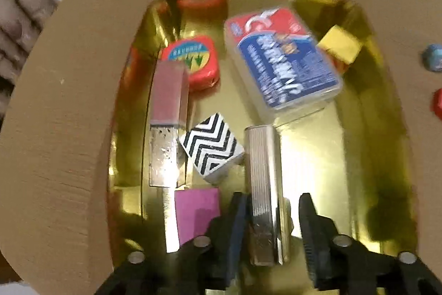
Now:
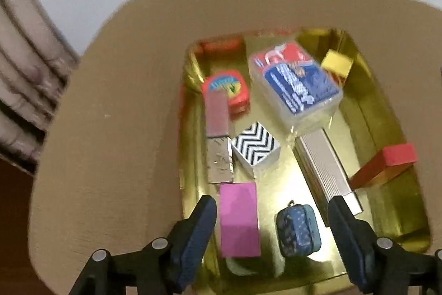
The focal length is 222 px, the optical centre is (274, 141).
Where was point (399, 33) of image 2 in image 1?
[420, 24]
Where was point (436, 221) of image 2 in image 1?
hidden
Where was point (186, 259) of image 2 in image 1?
on the gripper
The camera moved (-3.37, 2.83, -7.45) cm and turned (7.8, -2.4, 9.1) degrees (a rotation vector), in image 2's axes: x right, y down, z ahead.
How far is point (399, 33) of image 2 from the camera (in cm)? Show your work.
Same point in image 1: (420, 24)
Lens distortion: too large to triangulate
Depth: about 33.7 cm
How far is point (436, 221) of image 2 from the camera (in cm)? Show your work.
Same point in image 1: hidden, so can't triangulate
Depth: about 20.3 cm
